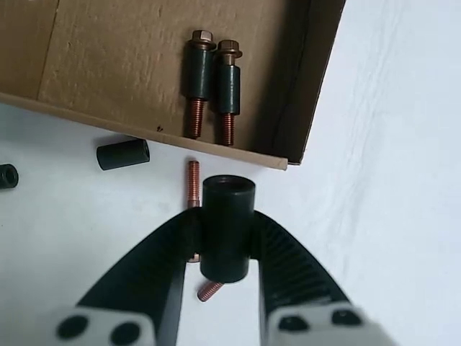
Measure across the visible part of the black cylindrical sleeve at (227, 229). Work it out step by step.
Actual span ≈ 1.9 cm
Edges: (202, 228), (250, 230)
Apparent span = √((250 - 202)² + (230 - 228)²) = 48 px
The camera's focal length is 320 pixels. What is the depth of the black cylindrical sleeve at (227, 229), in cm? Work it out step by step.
Distance from the camera = focal length × actual span / apparent span = 320 × 1.9 / 48 = 12.7 cm
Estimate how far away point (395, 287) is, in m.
0.255
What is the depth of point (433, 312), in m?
0.256
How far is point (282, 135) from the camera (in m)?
0.233
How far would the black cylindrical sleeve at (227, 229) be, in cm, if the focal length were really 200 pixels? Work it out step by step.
Distance from the camera = focal length × actual span / apparent span = 200 × 1.9 / 48 = 7.9 cm
